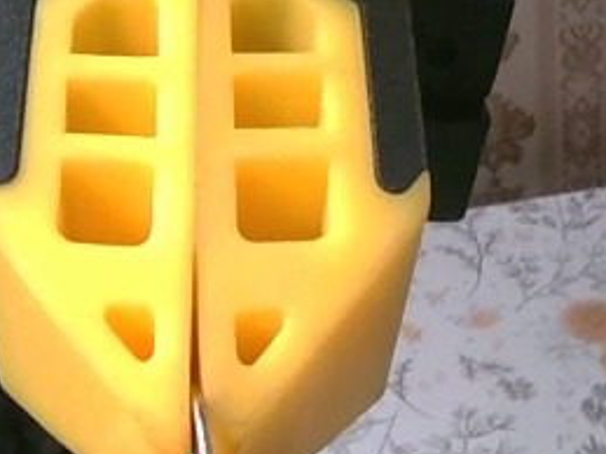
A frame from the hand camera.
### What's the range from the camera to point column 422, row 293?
roughly 25.1 inches

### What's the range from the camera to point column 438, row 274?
roughly 25.7 inches

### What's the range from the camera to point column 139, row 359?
roughly 3.6 inches

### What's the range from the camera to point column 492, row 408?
roughly 21.4 inches

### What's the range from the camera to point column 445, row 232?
roughly 27.3 inches

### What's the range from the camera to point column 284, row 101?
roughly 4.2 inches

